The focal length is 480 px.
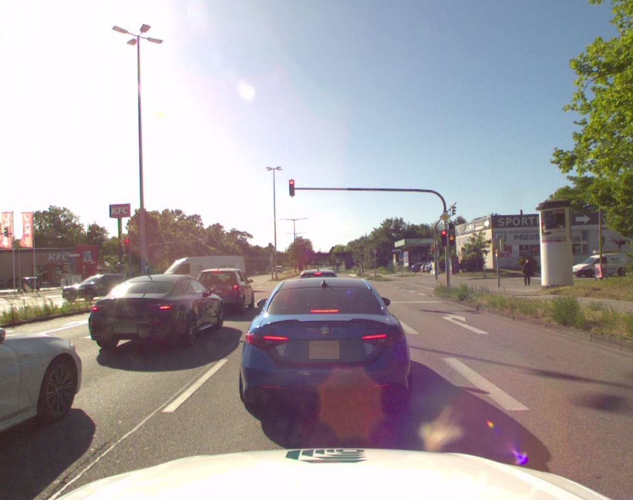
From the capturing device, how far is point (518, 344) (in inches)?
368

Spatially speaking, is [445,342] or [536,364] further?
[445,342]

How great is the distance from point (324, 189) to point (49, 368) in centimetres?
2088

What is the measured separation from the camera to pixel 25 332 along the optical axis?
183 inches

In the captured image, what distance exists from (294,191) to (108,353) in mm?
16625

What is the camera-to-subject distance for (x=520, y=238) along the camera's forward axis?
180 feet

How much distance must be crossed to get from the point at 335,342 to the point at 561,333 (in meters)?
8.18

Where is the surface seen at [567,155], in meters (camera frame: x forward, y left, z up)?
(24.44, -12.69, 4.71)

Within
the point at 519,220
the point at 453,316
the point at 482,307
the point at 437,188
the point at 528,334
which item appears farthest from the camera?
the point at 519,220

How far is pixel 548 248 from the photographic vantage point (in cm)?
2237

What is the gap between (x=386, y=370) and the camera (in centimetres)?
464

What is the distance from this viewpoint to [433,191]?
2485 cm

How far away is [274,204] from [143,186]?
36.1 meters

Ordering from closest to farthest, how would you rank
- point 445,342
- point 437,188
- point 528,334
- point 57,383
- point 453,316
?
point 57,383 < point 445,342 < point 528,334 < point 453,316 < point 437,188

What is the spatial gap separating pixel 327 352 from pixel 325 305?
50 centimetres

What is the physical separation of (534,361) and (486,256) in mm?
52729

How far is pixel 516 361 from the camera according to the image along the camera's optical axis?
24.8 feet

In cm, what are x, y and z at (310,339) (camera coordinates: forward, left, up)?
(469, 6, -87)

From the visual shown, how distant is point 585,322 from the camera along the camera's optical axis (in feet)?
34.1

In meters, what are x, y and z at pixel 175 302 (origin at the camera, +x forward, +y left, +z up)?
(9.05, 2.66, -0.99)

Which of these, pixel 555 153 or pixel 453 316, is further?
pixel 555 153

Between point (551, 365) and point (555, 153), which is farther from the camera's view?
point (555, 153)

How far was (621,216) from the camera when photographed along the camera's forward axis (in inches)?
635
